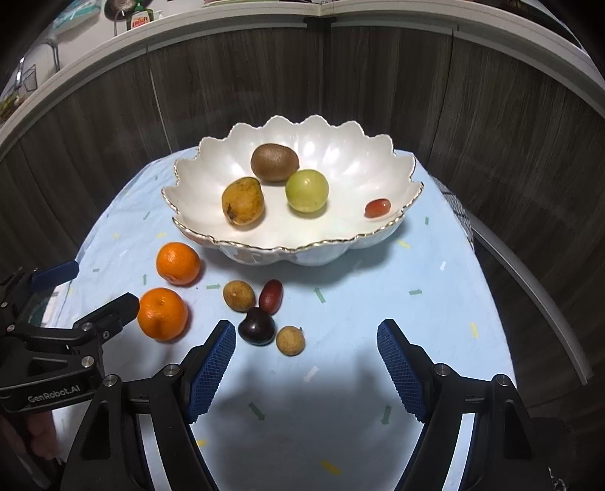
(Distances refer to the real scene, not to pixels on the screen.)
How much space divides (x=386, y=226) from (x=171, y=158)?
44.3 cm

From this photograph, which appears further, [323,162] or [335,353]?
[323,162]

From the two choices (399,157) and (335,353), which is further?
(399,157)

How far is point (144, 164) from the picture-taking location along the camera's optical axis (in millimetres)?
442

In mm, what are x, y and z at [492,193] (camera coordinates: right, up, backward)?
(315, 112, -287)

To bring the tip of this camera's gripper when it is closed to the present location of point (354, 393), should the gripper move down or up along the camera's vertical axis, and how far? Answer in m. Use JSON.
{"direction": "down", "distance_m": 0.061}

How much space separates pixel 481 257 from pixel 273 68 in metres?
0.642

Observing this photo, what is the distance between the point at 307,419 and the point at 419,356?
0.341ft

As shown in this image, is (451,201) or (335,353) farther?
(451,201)

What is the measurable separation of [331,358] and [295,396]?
0.040 metres

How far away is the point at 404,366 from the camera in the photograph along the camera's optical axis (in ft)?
0.259

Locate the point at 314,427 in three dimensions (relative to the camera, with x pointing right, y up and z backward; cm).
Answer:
(0.6, -11.7, -13.2)

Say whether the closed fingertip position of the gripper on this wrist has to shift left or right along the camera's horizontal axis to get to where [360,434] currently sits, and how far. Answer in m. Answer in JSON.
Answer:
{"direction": "right", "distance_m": 0.038}

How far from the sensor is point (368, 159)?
0.290 metres

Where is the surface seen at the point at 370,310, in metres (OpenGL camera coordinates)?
(0.056, -0.043, -0.191)

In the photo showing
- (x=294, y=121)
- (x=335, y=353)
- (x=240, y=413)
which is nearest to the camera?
(x=240, y=413)

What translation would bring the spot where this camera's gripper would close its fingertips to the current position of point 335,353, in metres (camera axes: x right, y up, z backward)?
(0.022, -0.036, -0.040)

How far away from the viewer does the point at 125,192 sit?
1.036 feet

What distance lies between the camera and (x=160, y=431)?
43mm

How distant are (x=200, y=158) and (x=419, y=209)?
0.973 ft

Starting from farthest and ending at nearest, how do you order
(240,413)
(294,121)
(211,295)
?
(294,121) → (211,295) → (240,413)

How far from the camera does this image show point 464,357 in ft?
0.502

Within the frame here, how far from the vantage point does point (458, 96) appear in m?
0.251

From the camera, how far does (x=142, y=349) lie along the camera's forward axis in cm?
16.4

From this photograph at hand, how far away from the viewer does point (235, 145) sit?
305 mm

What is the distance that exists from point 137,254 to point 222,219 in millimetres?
121

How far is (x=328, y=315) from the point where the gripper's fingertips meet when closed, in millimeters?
64
